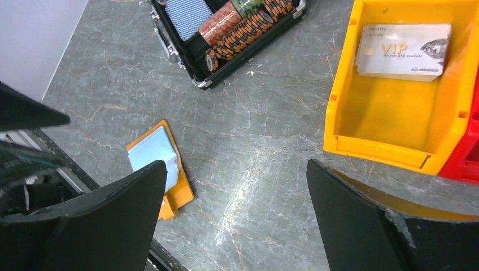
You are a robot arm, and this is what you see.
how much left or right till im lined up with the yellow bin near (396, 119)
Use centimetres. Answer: right 20.0
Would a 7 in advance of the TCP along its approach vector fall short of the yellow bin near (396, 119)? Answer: no
